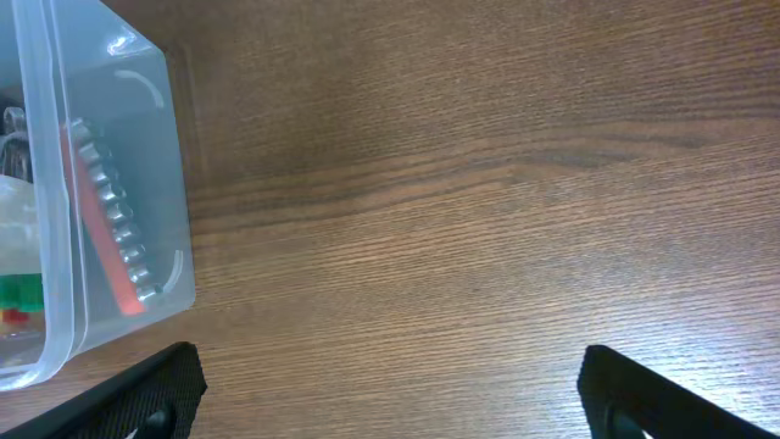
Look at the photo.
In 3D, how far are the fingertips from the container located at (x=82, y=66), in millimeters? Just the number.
283
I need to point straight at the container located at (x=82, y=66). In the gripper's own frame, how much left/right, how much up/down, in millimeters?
left 197, up 55
